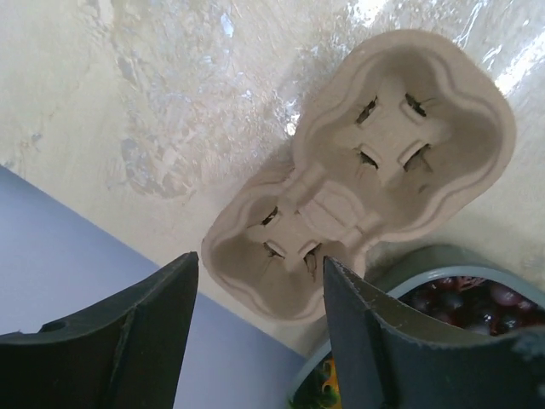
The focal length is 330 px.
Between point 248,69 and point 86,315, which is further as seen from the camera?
point 248,69

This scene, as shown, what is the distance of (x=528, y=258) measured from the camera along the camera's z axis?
10.92 inches

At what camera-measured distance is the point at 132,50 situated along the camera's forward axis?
27.3 centimetres

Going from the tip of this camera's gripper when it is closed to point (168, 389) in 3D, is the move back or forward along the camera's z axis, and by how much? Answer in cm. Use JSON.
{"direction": "back", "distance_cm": 4.3}

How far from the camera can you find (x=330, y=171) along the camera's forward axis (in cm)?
20.7

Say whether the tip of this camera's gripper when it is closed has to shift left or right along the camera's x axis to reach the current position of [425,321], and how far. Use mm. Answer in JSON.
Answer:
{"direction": "right", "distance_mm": 44}

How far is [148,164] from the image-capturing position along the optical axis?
12.38 inches

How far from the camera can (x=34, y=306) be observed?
29.9cm

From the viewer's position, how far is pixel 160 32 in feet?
0.862

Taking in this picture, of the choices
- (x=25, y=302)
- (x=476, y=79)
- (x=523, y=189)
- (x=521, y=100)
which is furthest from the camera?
(x=25, y=302)

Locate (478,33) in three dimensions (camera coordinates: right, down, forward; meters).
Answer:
(0.135, -0.117, 0.221)

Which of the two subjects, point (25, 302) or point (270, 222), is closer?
point (270, 222)

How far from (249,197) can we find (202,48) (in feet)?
0.442

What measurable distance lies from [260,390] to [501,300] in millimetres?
251

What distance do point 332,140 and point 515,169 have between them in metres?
0.148

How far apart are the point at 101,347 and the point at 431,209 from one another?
183 mm

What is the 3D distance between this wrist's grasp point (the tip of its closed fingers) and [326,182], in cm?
7.7

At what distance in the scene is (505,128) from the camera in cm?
16.7

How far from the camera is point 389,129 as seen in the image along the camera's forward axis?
21.9 cm

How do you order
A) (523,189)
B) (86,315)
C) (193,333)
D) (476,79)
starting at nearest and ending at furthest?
(86,315), (476,79), (523,189), (193,333)

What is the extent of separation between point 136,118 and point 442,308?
30.4 cm

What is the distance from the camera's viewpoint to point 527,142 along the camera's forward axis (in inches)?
9.53

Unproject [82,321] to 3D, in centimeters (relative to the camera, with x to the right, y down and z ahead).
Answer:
(-4.5, 2.6, 7.5)

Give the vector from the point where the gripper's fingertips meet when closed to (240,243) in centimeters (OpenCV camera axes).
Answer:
(-2.1, 0.3, 10.9)

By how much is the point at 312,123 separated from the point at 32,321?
296 mm

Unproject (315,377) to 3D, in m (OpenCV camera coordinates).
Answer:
(0.034, 0.153, 0.297)
